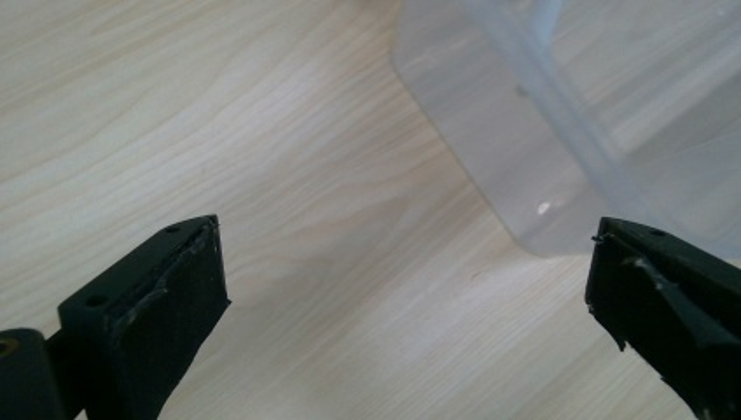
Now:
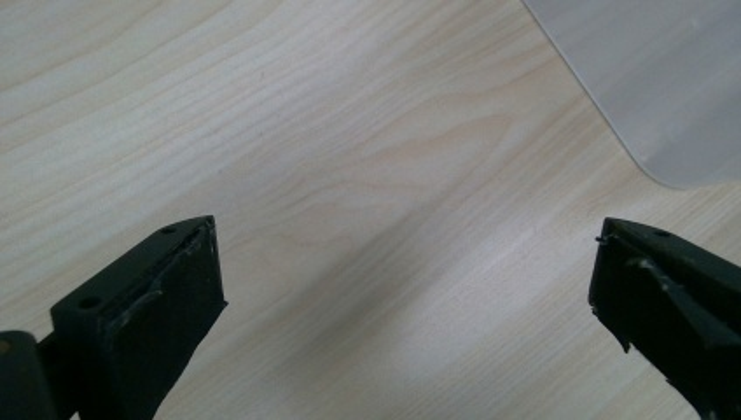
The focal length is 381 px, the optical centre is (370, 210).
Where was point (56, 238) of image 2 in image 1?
[25, 308]
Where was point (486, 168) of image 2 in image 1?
[386, 243]
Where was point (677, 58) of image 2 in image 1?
[547, 149]
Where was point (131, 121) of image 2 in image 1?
[94, 209]
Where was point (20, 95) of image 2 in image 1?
[2, 190]
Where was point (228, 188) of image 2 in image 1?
hidden
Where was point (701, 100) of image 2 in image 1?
[567, 183]
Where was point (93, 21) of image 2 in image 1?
[66, 129]
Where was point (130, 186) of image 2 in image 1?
[90, 263]
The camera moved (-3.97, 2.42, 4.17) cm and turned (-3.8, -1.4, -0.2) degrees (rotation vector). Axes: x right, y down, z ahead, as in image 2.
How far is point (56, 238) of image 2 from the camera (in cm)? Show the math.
In image 1: (25, 308)
Lens distortion: small
With the camera's turn undone = (25, 308) rotated by (3.8, 1.4, 0.2) degrees = (46, 279)
Shift in y = 279 − 238 = 41 px
Pixels from centre = 279 − 210 = 69 px
Depth = (focal length × move down − pixels from centre × move ahead) / shift = (381 × 2.42 − 69 × 4.17) / 41 = (922.02 − 287.73) / 41 = 634.29 / 41 = 15.5 cm
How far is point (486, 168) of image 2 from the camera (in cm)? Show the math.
In image 1: (386, 243)
Lens distortion: small
With the camera's turn undone = (386, 243) rotated by (3.8, 1.4, 0.2) degrees = (395, 218)
Shift in x = 395 − 486 = -91 px
Pixels from centre = 395 − 370 = 25 px
Depth = (focal length × move right − pixels from centre × move ahead) / shift = (381 × (-3.97) − 25 × 4.17) / (-91) = (-1512.57 − 104.25) / (-91) = -1616.82 / (-91) = 17.8 cm
